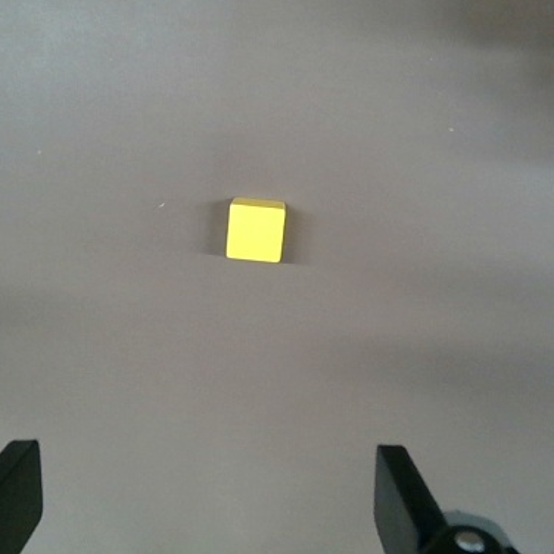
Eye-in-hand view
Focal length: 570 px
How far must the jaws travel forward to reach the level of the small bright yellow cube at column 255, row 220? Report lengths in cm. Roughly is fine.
36
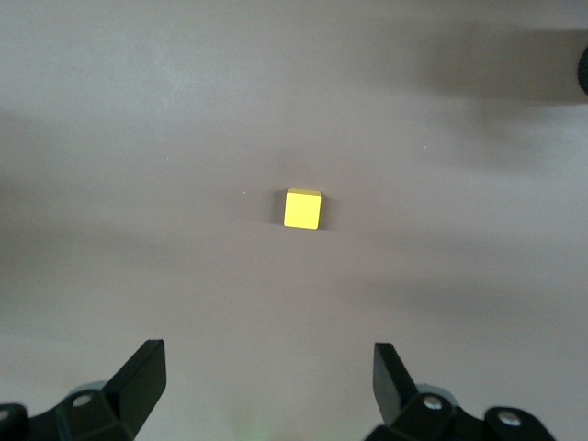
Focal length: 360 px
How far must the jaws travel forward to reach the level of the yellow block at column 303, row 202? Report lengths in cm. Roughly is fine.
36
